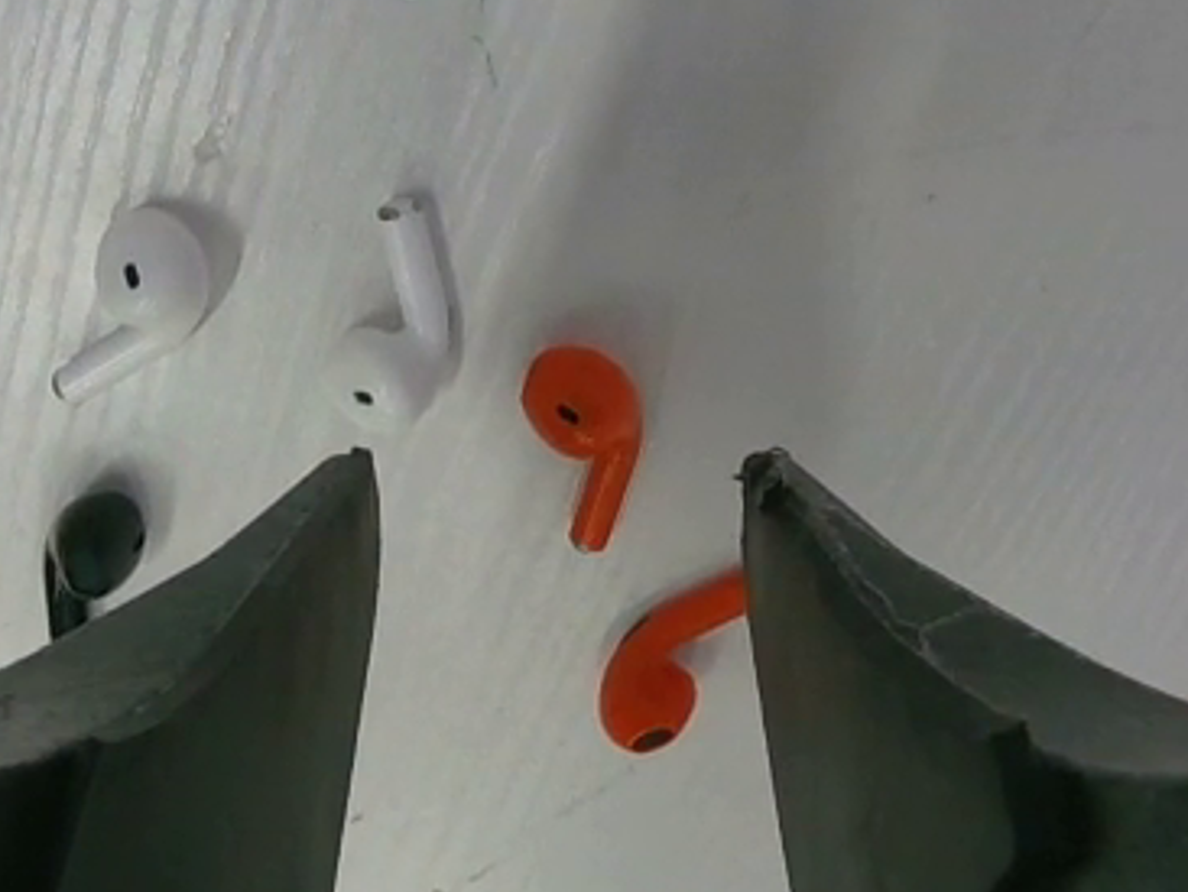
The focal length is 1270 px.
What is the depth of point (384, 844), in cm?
21.4
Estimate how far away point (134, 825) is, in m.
0.065
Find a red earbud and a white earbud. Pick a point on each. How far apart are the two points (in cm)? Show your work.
Red earbud: pixel (650, 695), depth ~ 19.2 cm
White earbud: pixel (154, 283), depth ~ 17.4 cm
Offset in the image plane ~ 9.3 cm
Depth offset = 19.2 - 17.4 = 1.8 cm
Straight-line distance = sqrt(offset in the image plane**2 + depth offset**2) = sqrt(9.3**2 + 1.8**2) = 9.5 cm
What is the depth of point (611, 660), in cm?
19.8
